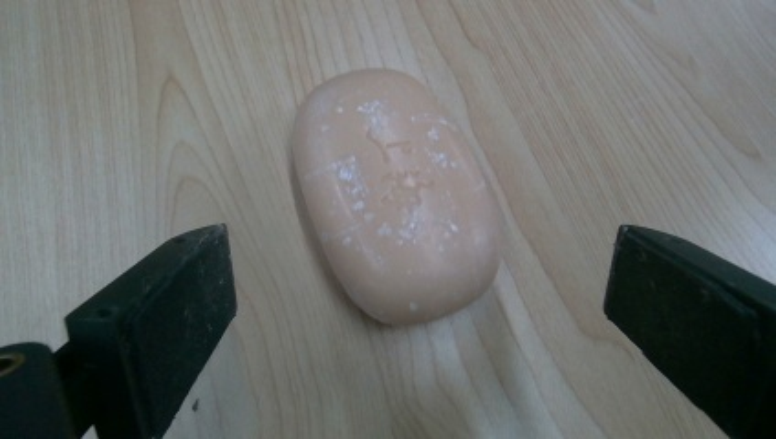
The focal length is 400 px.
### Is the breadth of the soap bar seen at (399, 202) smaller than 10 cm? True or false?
True.

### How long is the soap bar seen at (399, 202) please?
8.7 cm.

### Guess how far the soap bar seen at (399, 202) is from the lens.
11.9 cm.

